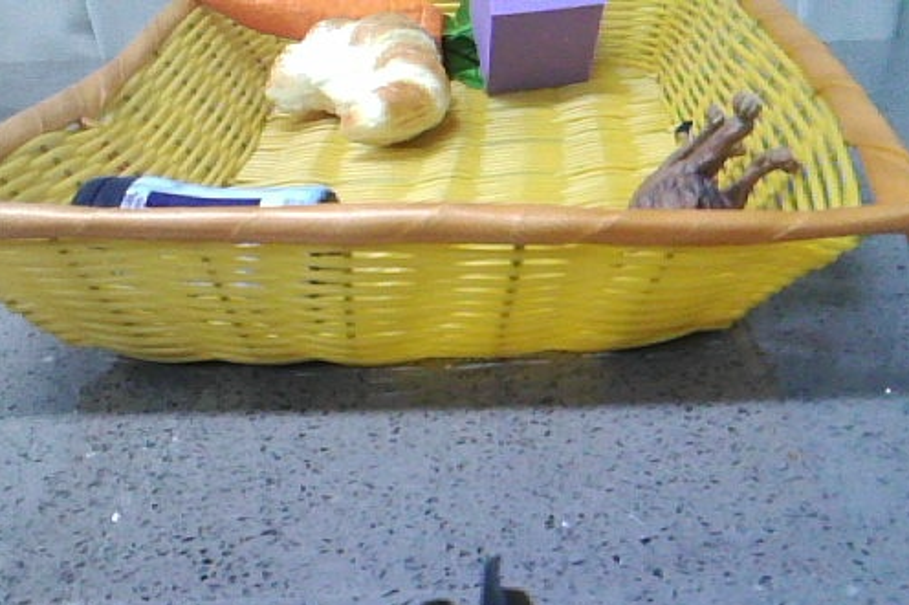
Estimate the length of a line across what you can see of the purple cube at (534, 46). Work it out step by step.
True size ~ 6.2 cm
Endpoints: (479, 46), (594, 46)
Size in the image = 594 - 479 = 115 px
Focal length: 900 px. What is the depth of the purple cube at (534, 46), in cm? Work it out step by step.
Depth = focal length * true size / size in the image = 900 * 6.2 / 115 = 48.5 cm
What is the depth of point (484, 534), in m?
0.224
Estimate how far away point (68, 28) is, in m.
0.726
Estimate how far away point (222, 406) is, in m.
0.281
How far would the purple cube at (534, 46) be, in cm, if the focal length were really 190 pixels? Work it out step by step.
Depth = focal length * true size / size in the image = 190 * 6.2 / 115 = 10.2 cm
